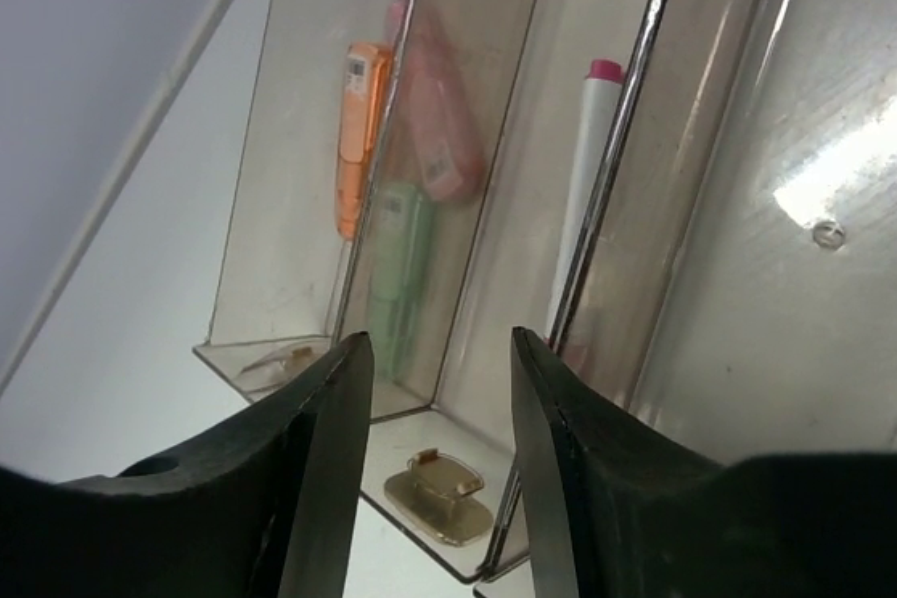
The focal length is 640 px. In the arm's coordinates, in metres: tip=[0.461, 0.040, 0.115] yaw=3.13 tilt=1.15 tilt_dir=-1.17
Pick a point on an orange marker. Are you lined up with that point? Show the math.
Orange marker: pixel (368, 60)
Spot straight below the gripper: (593, 343)
Gap right in the image ≈ -0.090 m
Gap up in the image ≈ 0.116 m
Image right, in the arm's axes = (cos(yaw), sin(yaw)) = (cos(3.13), sin(3.13)) = (-1.000, 0.012)
Image up, in the arm's axes = (-sin(yaw), cos(yaw)) = (-0.012, -1.000)
Move = gap right × image right + gap up × image up = -0.090 × (-1.000, 0.012) + 0.116 × (-0.012, -1.000) = (0.089, -0.117) m
Goal = tip + move = (0.461, 0.040) + (0.089, -0.117) = (0.550, -0.077) m
Length of the move = √(0.089² + (-0.117)²) = 0.147 m
Lined up (within 0.02 m)? 0.147 ≥ 0.02, so no
